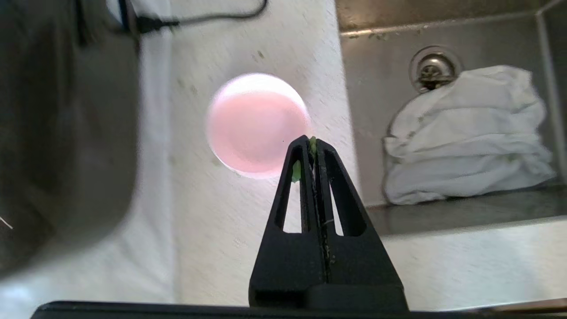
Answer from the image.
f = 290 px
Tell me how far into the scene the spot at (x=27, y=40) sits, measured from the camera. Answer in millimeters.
199 mm
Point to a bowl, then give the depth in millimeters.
(x=258, y=125), 387 mm
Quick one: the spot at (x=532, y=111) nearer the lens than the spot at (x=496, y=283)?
no
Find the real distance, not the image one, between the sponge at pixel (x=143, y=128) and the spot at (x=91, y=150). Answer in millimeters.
no sponge visible
